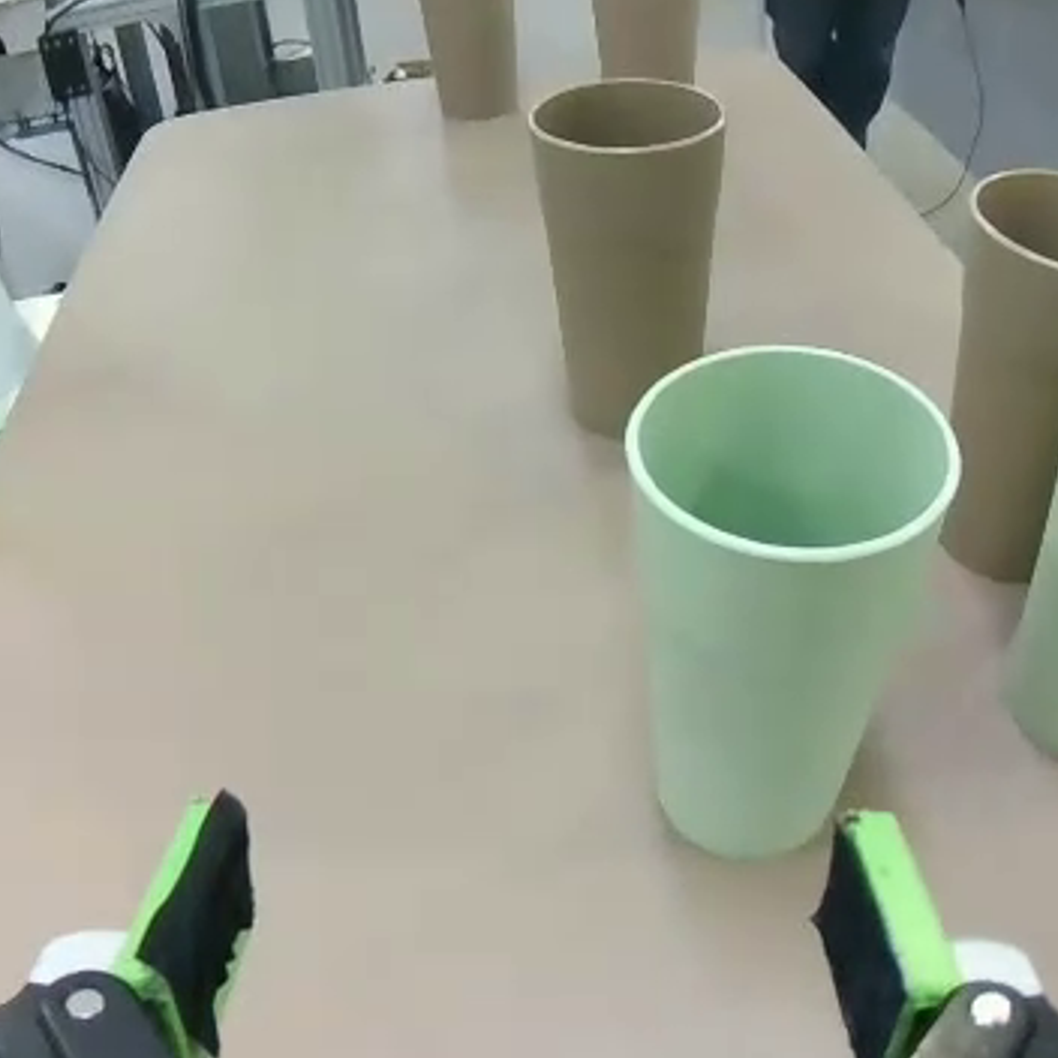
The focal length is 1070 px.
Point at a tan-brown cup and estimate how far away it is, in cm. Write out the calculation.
Location: (620, 332)
Edges: (551, 259), (710, 259)
Span in the image = 710 - 551 = 159 px
Real span ≈ 7.2 cm
Distance = focal length × real span / span in the image = 1070 × 7.2 / 159 = 48.5 cm
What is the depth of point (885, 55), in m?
2.00
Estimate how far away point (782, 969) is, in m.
0.32
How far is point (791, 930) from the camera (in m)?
0.33
